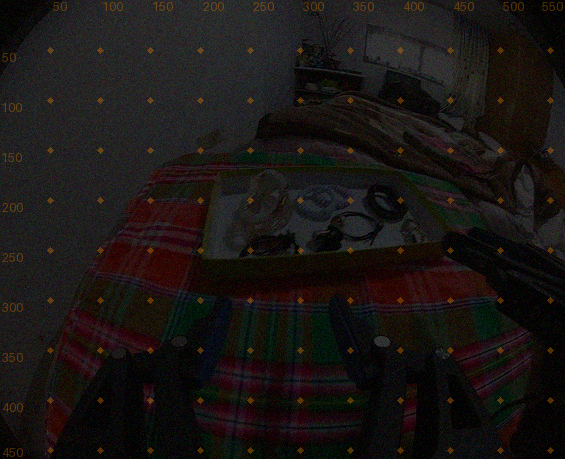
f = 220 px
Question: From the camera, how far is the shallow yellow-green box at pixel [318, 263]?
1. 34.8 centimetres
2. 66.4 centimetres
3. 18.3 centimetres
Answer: 3

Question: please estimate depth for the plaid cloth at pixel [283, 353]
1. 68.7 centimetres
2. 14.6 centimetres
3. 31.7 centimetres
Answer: 2

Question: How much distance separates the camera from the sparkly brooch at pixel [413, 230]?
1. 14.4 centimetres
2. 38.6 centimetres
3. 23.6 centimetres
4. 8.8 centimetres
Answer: 3

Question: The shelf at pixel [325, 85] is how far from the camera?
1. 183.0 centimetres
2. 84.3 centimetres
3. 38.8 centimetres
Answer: 1

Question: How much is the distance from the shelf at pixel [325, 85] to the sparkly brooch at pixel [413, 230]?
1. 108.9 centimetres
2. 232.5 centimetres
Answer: 2

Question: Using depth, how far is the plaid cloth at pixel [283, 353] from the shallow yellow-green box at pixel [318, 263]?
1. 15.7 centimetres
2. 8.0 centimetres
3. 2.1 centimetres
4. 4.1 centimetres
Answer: 2

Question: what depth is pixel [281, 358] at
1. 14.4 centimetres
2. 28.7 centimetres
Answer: 1

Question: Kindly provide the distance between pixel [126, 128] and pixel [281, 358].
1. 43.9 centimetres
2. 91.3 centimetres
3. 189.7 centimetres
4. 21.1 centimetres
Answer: 2

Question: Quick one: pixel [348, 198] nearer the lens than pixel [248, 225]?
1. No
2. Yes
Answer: 1

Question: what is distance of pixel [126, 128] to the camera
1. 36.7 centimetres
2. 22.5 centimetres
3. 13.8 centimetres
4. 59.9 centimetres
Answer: 4

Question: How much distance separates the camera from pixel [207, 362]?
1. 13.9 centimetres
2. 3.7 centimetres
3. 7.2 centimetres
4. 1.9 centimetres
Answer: 3

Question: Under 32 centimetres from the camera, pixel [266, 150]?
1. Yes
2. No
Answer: 2

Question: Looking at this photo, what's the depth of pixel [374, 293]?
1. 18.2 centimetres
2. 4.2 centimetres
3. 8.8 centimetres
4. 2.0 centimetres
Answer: 1

